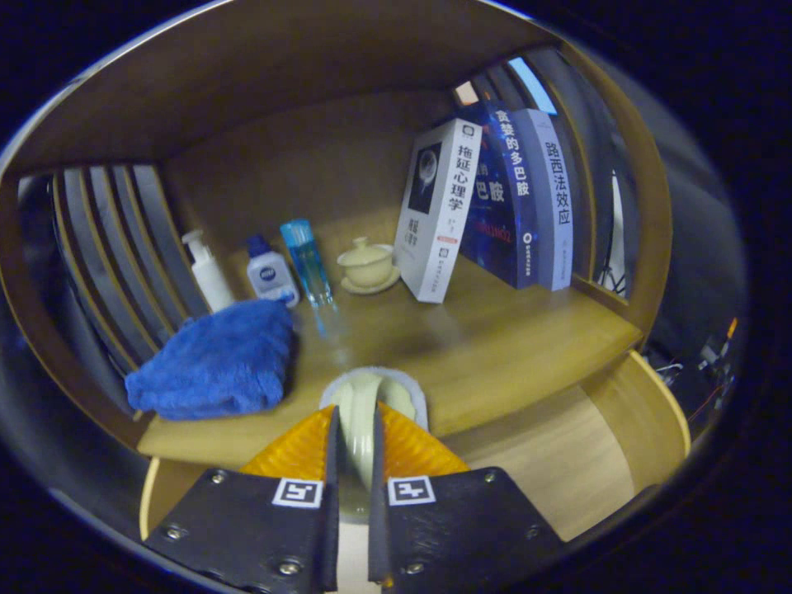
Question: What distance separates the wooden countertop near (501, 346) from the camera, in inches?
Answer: The depth is 8.8 in.

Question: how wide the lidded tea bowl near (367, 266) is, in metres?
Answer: About 0.073 m, judging by the image.

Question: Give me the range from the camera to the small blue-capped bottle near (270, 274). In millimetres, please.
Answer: 375 mm or so.

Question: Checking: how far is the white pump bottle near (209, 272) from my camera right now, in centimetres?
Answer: About 36.1 cm.

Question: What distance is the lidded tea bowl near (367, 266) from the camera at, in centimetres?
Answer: About 34.7 cm from the camera.

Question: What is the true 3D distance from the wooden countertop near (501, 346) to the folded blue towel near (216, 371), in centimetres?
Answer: My estimate is 25.0 cm.

